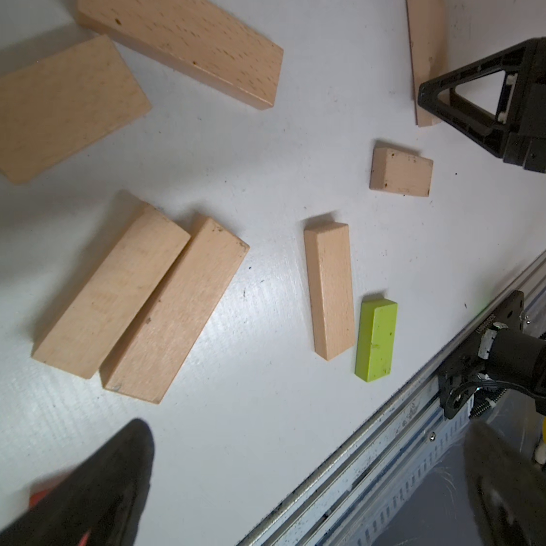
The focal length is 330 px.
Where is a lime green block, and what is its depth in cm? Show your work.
Pixel: (380, 311)
Endpoints: (371, 381), (380, 299)
Span in the image = sqrt((380 - 371)**2 + (381 - 299)**2) = 82 px
True span ~ 6.3 cm
Distance = focal length * true span / span in the image = 330 * 6.3 / 82 = 25.4 cm
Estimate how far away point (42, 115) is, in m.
0.120
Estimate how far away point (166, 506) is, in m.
0.188
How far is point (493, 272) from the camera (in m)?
0.401
